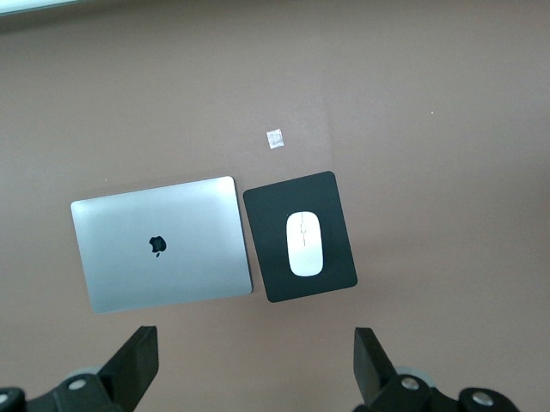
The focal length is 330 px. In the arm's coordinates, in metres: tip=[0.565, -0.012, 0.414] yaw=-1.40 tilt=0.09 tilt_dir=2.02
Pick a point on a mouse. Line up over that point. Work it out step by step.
Mouse: pixel (304, 242)
Going straight down, the gripper lands at: (292, 218)
Offset right in the picture ≈ 0.021 m
Offset up in the picture ≈ -0.040 m
Picture right, in the arm's axes = (cos(yaw), sin(yaw)) = (cos(-1.40), sin(-1.40)) = (0.170, -0.985)
Picture up, in the arm's axes = (-sin(yaw), cos(yaw)) = (0.985, 0.170)
Move = offset right × picture right + offset up × picture up = 0.021 × (0.170, -0.985) + (-0.040) × (0.985, 0.170) = (-0.036, -0.027) m
New position = tip + move = (0.565, -0.012) + (-0.036, -0.027) = (0.529, -0.039) m
Distance to move = √((-0.036)² + (-0.027)²) = 0.045 m
Already lined up (within 0.02 m)? 0.045 ≥ 0.02, so no
